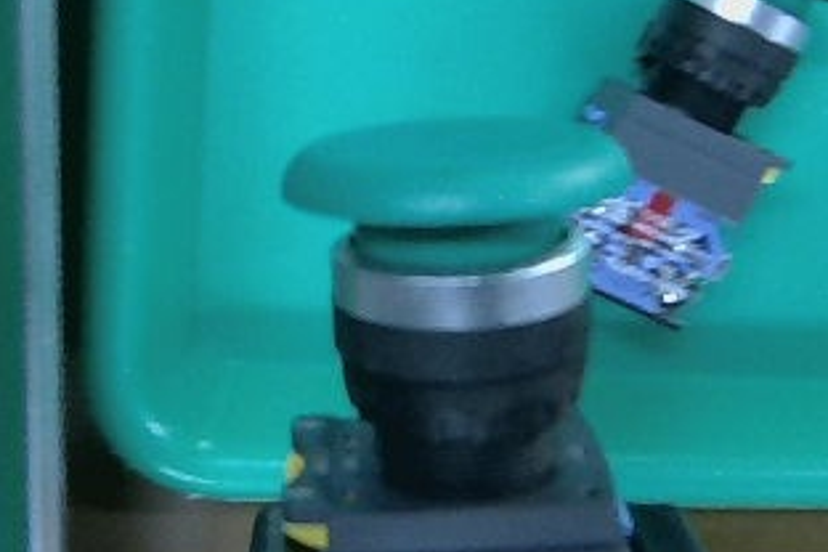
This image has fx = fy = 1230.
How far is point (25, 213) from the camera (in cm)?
19.4
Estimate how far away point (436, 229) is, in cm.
14.0
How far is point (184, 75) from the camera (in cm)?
25.9
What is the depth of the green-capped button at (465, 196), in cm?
14.8
